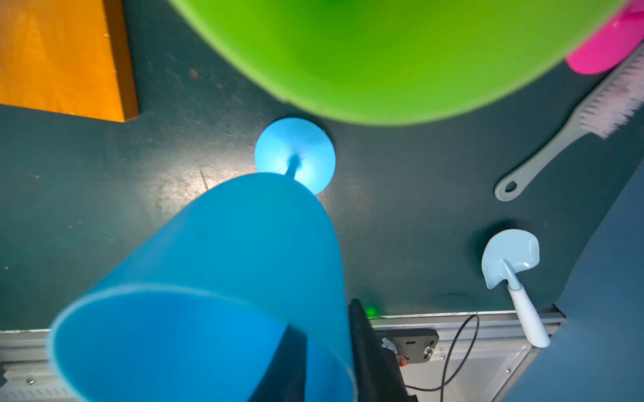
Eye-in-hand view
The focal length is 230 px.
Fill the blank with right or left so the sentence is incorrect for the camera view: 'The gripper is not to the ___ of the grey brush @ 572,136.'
left

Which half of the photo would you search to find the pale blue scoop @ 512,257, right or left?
right

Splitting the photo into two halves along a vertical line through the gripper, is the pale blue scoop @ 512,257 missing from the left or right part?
left

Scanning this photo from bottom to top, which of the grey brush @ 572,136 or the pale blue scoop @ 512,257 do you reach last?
the grey brush

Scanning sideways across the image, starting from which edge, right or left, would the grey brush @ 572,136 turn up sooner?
right

